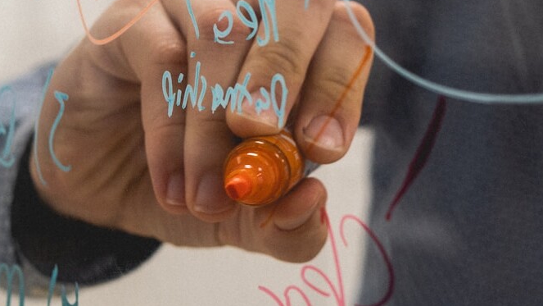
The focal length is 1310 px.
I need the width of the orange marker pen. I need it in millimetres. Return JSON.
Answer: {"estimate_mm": 16}
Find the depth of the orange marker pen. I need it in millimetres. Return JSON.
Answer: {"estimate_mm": 322}
